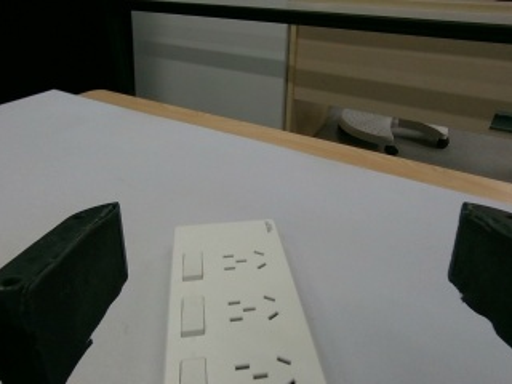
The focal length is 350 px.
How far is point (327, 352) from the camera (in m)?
0.223
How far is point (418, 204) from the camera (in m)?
0.368
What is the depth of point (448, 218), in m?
0.347
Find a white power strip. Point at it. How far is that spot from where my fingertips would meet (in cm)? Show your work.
Where the fingertips would meet: at (282, 212), depth ~ 11.2 cm
White power strip: at (237, 336), depth ~ 20.4 cm
Ahead = object depth - fingertip depth = 20.4 - 11.2 = 9.2 cm
Right of the fingertips ~ -1.9 cm
Down from the fingertips ~ 7.9 cm
Total distance = sqrt(ahead**2 + right**2 + down**2) = sqrt(9.2**2 + (-1.9)**2 + 7.9**2) = 12.3 cm
